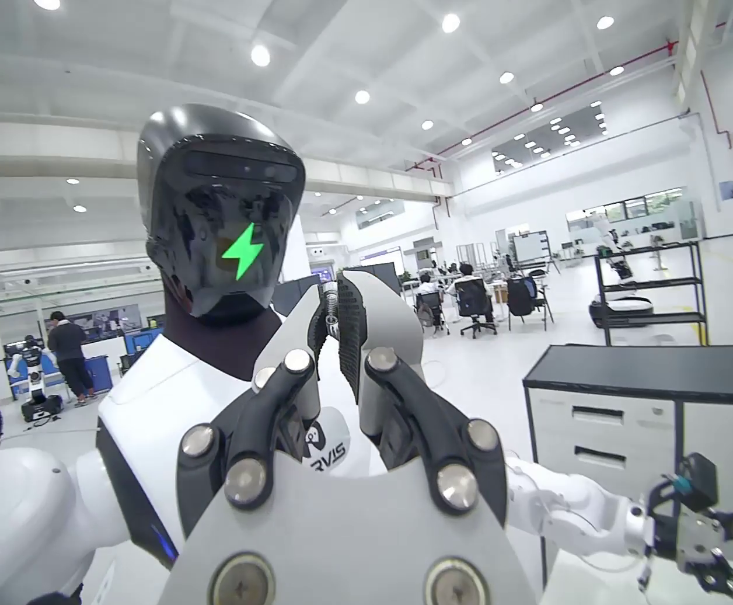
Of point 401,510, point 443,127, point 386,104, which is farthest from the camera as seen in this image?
point 443,127

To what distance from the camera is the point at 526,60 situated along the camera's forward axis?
438.0 centimetres

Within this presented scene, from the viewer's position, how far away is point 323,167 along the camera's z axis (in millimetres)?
5915

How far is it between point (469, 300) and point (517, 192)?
14.226ft

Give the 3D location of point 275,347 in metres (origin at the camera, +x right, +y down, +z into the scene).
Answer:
(-0.032, 0.015, 0.095)

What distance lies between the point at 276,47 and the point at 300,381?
16.090 feet

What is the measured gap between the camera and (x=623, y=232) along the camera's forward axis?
5762 mm

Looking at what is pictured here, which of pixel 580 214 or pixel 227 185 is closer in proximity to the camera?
pixel 227 185

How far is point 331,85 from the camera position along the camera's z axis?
4.237 m

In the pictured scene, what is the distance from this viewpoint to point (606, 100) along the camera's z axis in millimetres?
5617

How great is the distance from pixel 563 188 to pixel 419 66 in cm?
454.0

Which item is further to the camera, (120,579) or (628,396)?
(120,579)

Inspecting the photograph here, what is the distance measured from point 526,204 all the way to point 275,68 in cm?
630.7

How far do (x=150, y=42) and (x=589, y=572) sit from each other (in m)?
5.220

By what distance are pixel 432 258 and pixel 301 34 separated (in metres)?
5.105

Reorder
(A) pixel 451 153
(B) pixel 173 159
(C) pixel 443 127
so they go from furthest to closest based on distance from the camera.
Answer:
(A) pixel 451 153 > (C) pixel 443 127 > (B) pixel 173 159

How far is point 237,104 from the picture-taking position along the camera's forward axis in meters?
4.089

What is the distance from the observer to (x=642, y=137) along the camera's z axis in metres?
5.291

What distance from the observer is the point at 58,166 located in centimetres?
323.4

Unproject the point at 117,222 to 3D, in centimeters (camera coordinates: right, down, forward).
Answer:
(-486.2, -154.9, 501.9)

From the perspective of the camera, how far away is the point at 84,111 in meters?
3.319

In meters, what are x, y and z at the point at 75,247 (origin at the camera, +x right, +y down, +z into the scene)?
(-5.276, -0.988, 4.586)
